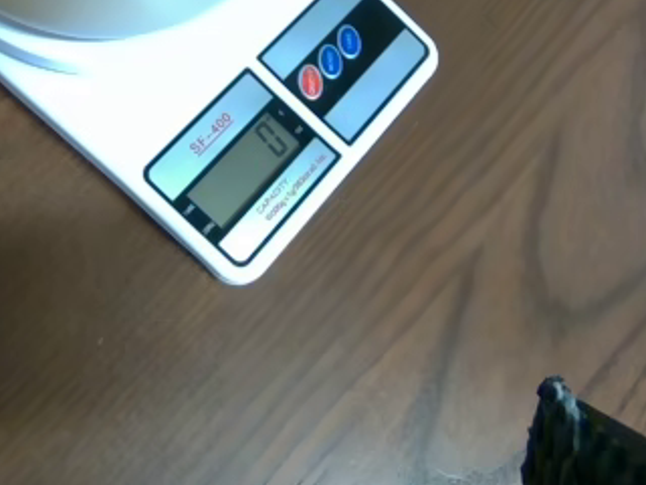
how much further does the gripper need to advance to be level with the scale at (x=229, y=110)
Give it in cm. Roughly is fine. Roughly 19 centimeters.
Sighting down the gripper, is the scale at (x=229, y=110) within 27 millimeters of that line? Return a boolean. True
